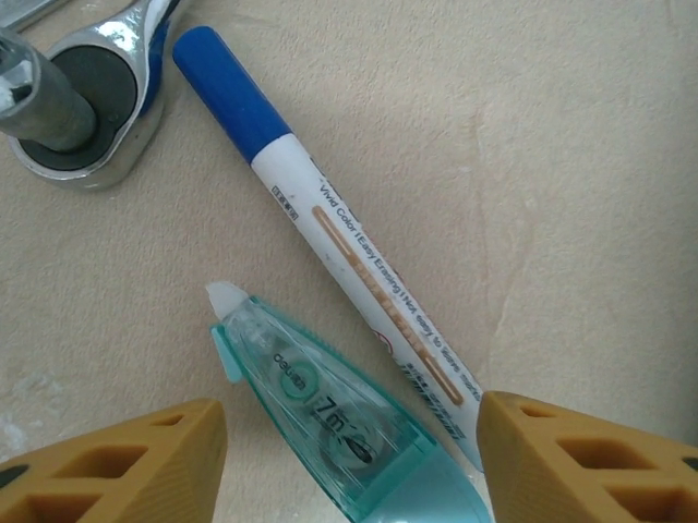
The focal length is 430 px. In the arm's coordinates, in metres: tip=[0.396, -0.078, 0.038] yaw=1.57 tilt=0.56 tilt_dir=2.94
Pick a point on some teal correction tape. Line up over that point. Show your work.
Teal correction tape: pixel (337, 420)
Where the gripper would land: (346, 409)
Gap right in the picture ≈ -0.002 m
Gap up in the picture ≈ -0.002 m
Picture right, in the arm's axes = (cos(yaw), sin(yaw)) = (cos(1.57), sin(1.57)) = (0.001, 1.000)
Picture up, in the arm's axes = (-sin(yaw), cos(yaw)) = (-1.000, 0.001)
Move = gap right × picture right + gap up × picture up = -0.002 × (0.001, 1.000) + (-0.002) × (-1.000, 0.001) = (0.002, -0.002) m
New position = tip + move = (0.396, -0.078) + (0.002, -0.002) = (0.398, -0.080) m
Distance to move = √(0.002² + (-0.002)²) = 0.003 m
Lined up before the move (within 0.02 m)? 0.003 < 0.02, so yes
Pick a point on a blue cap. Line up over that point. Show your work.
Blue cap: pixel (231, 92)
Where the gripper would land: (346, 409)
Gap right in the picture ≈ -0.028 m
Gap up in the picture ≈ 0.075 m
Picture right, in the arm's axes = (cos(yaw), sin(yaw)) = (cos(1.57), sin(1.57)) = (0.001, 1.000)
Picture up, in the arm's axes = (-sin(yaw), cos(yaw)) = (-1.000, 0.001)
Move = gap right × picture right + gap up × picture up = -0.028 × (0.001, 1.000) + 0.075 × (-1.000, 0.001) = (-0.075, -0.028) m
New position = tip + move = (0.396, -0.078) + (-0.075, -0.028) = (0.321, -0.106) m
Distance to move = √((-0.075)² + (-0.028)²) = 0.080 m
Lined up before the move (within 0.02 m)? 0.080 ≥ 0.02, so no
